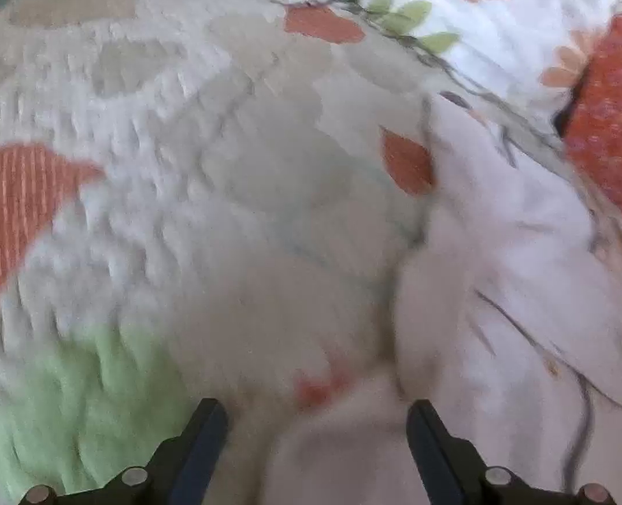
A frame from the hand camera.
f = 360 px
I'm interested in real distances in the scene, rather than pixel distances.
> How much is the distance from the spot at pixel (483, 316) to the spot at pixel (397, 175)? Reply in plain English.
Around 0.107m.
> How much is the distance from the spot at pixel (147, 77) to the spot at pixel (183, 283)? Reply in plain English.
Around 0.133m.
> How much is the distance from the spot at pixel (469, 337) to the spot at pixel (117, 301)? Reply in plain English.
Around 0.168m.
